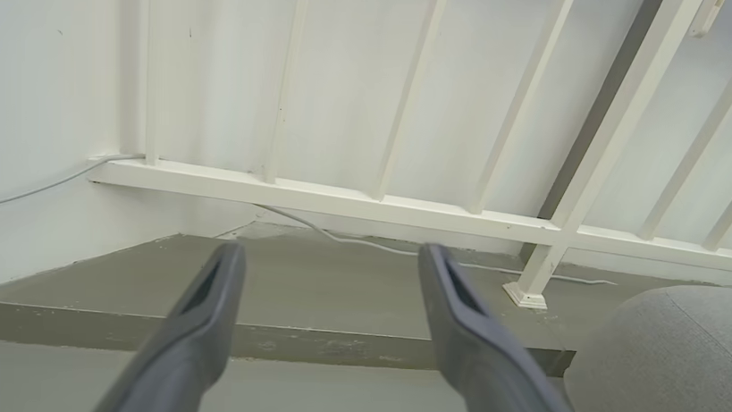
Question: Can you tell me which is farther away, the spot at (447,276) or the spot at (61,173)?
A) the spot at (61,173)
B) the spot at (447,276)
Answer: A

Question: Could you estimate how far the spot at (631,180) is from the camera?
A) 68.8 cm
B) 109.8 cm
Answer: B

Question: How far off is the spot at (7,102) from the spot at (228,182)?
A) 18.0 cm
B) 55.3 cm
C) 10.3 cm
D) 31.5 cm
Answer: D

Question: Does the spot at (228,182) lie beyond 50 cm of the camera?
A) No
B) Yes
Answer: B

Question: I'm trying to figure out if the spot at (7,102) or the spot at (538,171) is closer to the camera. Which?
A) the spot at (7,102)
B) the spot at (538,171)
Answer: A

